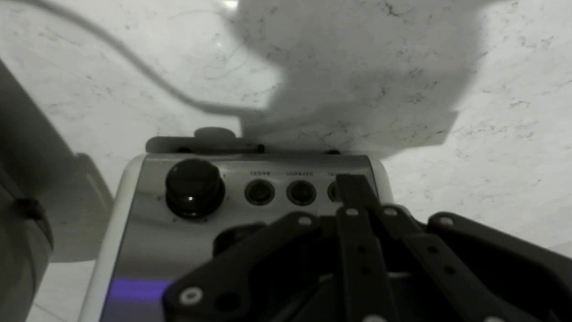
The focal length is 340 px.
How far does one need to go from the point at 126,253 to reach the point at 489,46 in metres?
0.20

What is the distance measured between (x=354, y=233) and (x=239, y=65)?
0.10 m

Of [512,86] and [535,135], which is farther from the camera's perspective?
[535,135]

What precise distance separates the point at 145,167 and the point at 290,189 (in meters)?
0.08

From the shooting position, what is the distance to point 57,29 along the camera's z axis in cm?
14.9

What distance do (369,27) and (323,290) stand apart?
12.0 centimetres

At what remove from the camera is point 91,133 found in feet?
0.66

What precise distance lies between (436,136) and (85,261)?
347mm

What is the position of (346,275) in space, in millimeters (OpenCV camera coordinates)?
(15, 29, 86)

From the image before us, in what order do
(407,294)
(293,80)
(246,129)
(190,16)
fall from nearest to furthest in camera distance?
1. (407,294)
2. (190,16)
3. (293,80)
4. (246,129)

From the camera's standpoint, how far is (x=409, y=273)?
97 millimetres

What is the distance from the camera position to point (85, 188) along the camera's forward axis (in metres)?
0.25

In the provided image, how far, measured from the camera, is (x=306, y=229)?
11.5cm

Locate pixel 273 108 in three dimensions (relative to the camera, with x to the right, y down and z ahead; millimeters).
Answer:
(-7, -30, 193)

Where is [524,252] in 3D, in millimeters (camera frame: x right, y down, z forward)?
(72, 28, 102)

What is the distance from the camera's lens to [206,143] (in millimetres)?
214

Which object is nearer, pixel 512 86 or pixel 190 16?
pixel 190 16

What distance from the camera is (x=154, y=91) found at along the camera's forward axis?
17.9 cm

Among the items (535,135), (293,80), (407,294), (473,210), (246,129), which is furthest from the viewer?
(473,210)

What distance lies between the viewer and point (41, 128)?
0.20m

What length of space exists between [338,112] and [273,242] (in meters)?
0.11

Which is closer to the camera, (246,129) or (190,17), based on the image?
(190,17)

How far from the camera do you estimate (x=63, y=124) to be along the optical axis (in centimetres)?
19.5
